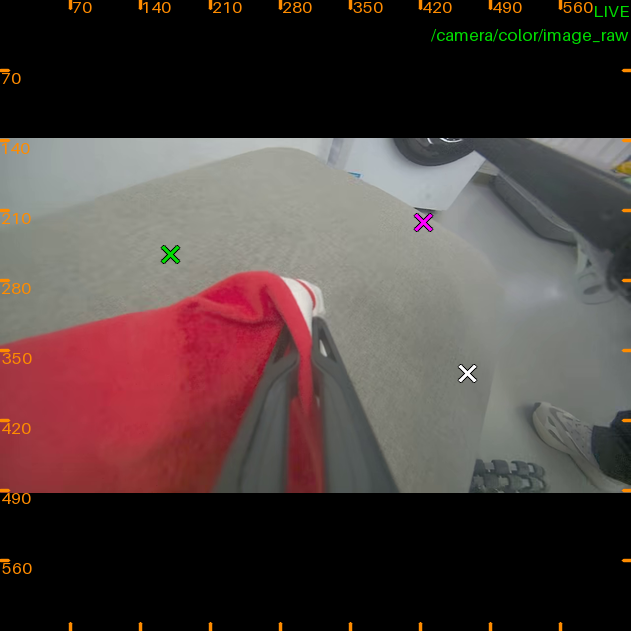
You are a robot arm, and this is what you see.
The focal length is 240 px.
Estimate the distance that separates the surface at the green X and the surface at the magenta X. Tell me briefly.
My estimate is 15.1 inches.

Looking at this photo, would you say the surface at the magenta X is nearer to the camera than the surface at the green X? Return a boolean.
false

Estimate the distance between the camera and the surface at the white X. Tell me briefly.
I'd say 9.8 inches.

